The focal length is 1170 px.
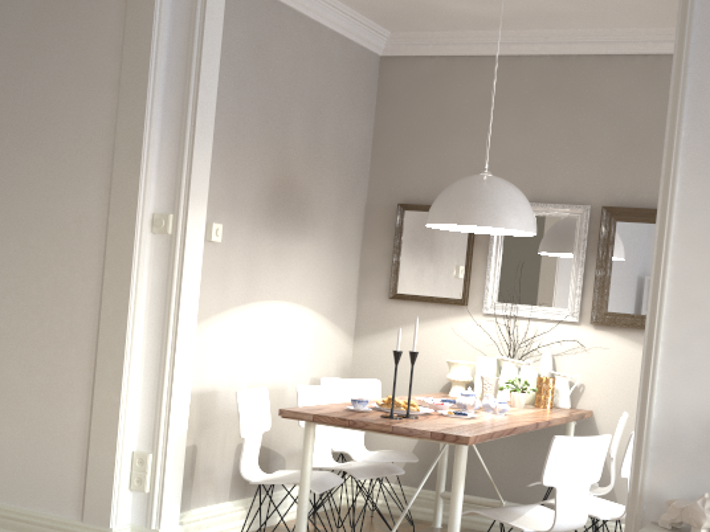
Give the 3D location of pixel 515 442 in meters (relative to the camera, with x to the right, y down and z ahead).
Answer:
(0.90, 0.99, 6.53)

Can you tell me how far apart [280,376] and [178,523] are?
1.27 meters

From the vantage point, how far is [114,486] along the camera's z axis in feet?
16.2

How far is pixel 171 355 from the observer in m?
5.00

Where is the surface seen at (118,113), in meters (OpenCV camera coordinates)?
(-1.01, -0.65, 5.01)

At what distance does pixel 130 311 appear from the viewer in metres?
4.94

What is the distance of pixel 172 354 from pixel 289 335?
1.32 meters

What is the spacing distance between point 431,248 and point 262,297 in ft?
4.15

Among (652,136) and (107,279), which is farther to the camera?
(652,136)

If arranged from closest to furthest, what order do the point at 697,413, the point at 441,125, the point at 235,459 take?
the point at 697,413, the point at 235,459, the point at 441,125

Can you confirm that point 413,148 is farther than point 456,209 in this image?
Yes

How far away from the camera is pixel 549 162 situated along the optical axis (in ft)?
21.5

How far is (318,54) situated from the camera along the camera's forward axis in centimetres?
632

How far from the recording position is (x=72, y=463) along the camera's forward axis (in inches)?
198

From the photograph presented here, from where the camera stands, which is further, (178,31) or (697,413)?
(178,31)

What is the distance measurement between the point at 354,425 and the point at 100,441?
1.11 metres

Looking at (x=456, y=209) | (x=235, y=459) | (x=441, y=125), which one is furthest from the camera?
(x=441, y=125)

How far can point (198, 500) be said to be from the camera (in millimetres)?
5529

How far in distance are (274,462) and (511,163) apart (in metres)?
2.12

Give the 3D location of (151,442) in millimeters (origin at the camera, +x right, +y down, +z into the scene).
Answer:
(-879, 764, 5015)

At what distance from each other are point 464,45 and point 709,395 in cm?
324

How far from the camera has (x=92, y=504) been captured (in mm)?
4959

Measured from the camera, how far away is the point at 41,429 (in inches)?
201
